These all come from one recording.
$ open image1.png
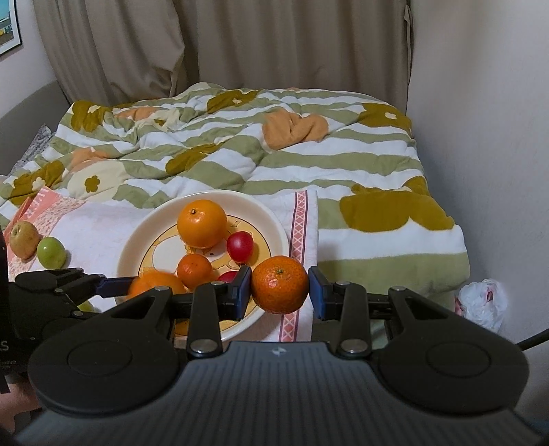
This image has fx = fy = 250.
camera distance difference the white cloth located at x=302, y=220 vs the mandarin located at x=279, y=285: 8 inches
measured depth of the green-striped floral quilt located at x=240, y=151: 28 inches
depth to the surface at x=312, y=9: 36 inches
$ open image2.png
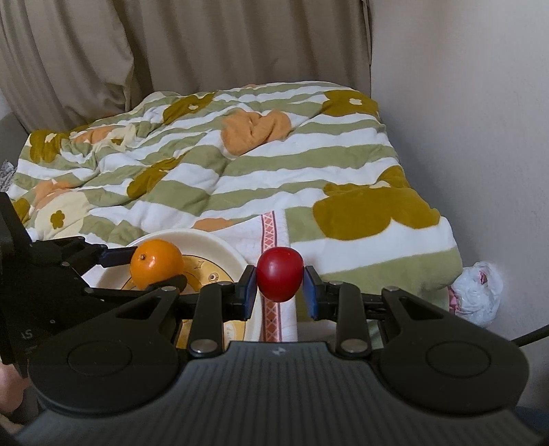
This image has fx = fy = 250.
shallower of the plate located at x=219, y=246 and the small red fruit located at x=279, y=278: the small red fruit
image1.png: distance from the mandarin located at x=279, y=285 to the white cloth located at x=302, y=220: 8 inches
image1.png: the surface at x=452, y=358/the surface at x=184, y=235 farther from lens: the surface at x=184, y=235
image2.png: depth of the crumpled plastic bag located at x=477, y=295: 17 inches
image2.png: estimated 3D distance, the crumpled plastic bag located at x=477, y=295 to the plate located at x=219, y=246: 22 inches
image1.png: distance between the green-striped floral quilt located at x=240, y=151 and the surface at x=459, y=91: 29 inches
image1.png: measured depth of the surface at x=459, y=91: 23 inches
